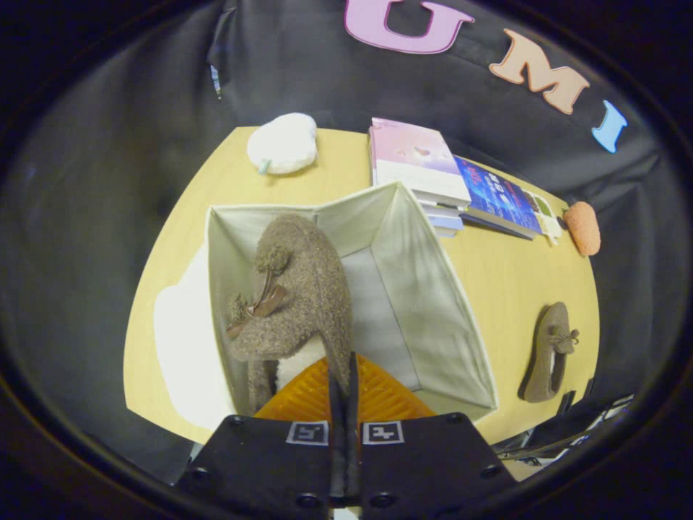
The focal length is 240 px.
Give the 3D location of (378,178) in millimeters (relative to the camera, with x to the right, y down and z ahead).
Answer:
(49, -144, 339)

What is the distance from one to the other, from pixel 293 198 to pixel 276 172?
8.5 centimetres

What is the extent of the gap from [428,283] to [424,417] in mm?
174

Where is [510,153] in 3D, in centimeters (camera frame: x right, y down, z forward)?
(58.3, -44.8, 61.4)

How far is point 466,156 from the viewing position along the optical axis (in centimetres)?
69.7

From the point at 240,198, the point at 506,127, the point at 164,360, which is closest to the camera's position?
the point at 164,360

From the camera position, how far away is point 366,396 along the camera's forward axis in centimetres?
9.0

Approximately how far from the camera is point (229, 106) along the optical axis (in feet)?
1.818

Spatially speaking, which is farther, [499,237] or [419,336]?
[499,237]

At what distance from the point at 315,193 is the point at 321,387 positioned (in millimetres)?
407

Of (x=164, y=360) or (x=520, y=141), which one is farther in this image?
(x=520, y=141)

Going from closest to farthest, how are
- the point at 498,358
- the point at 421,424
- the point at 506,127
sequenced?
the point at 421,424, the point at 498,358, the point at 506,127

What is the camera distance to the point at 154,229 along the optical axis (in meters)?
0.504

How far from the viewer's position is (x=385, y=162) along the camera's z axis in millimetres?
361

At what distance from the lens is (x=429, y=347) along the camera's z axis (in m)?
0.239

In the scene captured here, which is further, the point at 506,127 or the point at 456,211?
the point at 506,127

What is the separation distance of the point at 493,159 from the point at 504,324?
0.692 meters

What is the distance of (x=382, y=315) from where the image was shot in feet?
1.047

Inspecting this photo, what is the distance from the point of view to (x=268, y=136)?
0.401m

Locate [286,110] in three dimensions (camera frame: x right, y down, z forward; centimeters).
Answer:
(-20.0, -57.2, 61.9)

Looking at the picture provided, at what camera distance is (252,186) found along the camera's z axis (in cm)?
43.9

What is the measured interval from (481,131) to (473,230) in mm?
479

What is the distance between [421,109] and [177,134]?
73.3 centimetres
